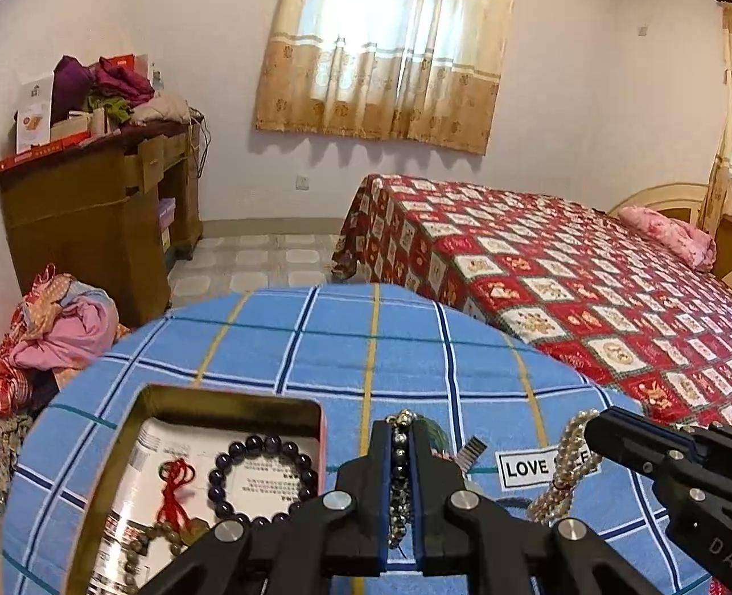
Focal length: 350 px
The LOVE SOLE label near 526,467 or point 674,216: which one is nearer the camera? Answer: LOVE SOLE label near 526,467
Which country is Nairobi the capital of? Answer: Kenya
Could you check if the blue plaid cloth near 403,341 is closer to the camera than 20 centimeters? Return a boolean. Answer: False
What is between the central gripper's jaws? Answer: A strand of shiny beads is between the jaws.
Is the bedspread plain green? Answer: No, it's patterned in red and white.
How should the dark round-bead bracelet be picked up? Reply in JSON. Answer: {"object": "dark bead bracelet", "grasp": "pinch a few beads on one side", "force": "gentle", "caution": "lift slowly and avoid stretching or snagging it"}
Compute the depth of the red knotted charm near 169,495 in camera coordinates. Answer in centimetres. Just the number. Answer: 18.2
